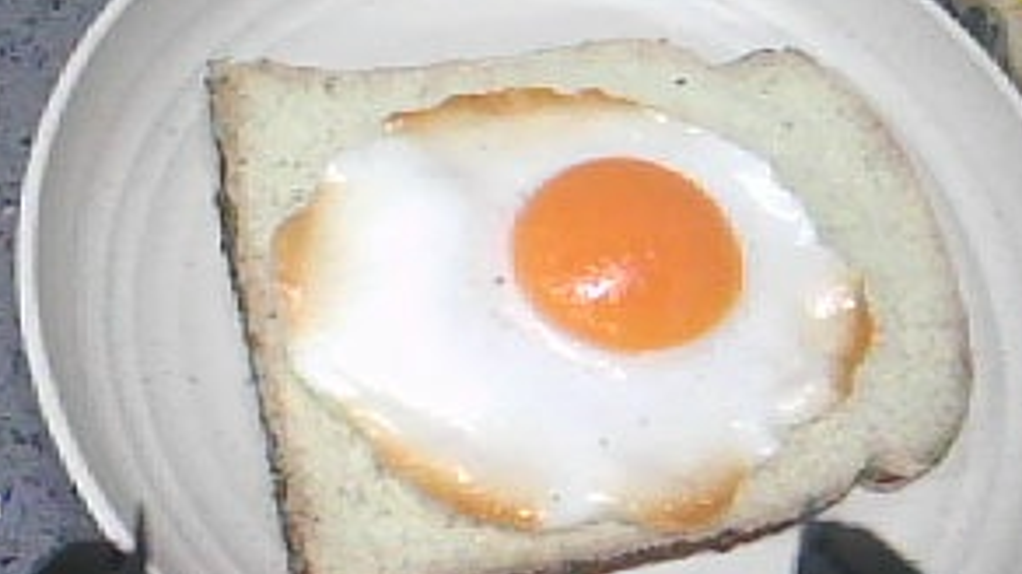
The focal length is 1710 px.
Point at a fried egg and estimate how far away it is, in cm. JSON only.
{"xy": [565, 299], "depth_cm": 29.8}
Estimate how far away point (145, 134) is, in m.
0.32
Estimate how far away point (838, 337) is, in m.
0.31
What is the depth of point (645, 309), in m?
0.30
